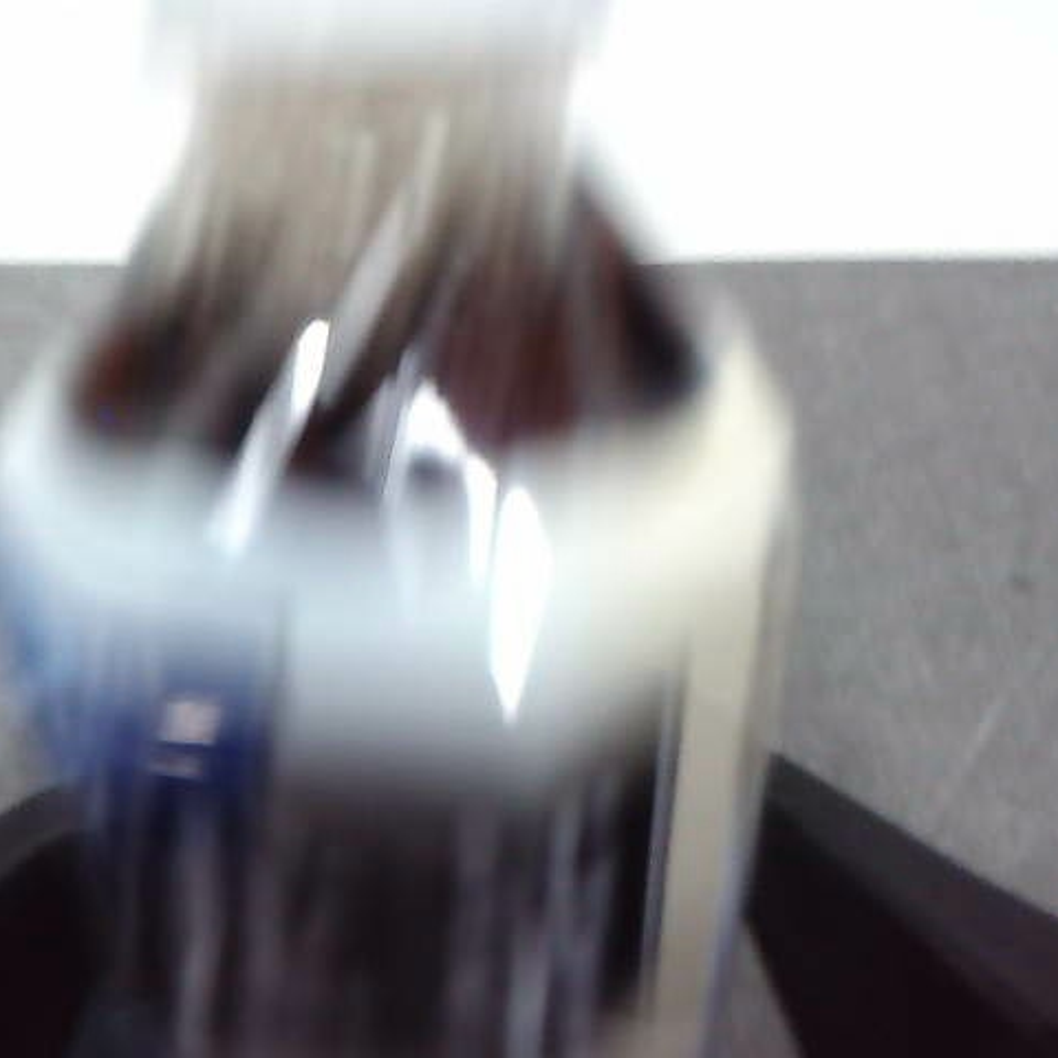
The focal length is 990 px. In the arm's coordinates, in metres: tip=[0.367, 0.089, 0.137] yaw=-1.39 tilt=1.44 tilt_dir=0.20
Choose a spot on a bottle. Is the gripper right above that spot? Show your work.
Bottle: at (395, 552)
Spot straight below the gripper: (440, 764)
Offset right in the picture ≈ -0.006 m
Offset up in the picture ≈ 0.041 m
Picture right, in the arm's axes = (cos(yaw), sin(yaw)) = (cos(-1.39), sin(-1.39)) = (0.180, -0.984)
Picture up, in the arm's axes = (-sin(yaw), cos(yaw)) = (0.984, 0.180)
Move = offset right · picture right + offset up · picture up = -0.006 · (0.180, -0.984) + 0.041 · (0.984, 0.180) = (0.039, 0.013) m
Target = tip + move = (0.367, 0.089) + (0.039, 0.013) = (0.406, 0.102) m
Length of the move = √(0.039² + 0.013²) = 0.041 m
Lined up (within 0.02 m)? 0.041 ≥ 0.02, so no
